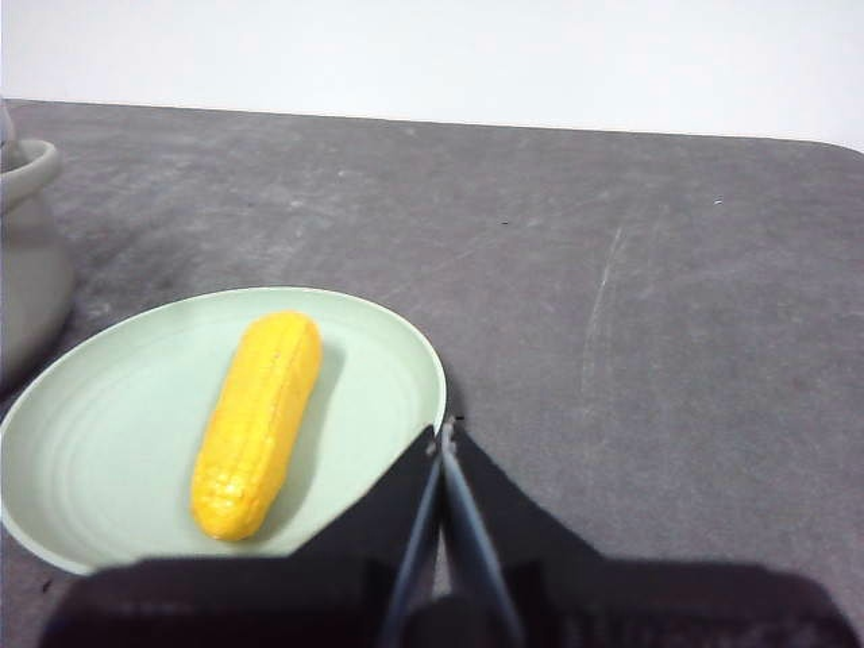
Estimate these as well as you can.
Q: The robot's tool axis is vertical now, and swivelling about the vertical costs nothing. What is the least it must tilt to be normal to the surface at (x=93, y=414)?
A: Approximately 19°.
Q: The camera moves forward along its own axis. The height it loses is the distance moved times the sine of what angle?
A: Approximately 34°.
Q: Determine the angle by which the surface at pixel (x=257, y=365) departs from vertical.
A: Approximately 88°.
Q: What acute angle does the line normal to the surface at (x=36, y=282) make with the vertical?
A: Approximately 85°.
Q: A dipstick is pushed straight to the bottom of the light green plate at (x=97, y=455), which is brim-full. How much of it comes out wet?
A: Approximately 2 cm.
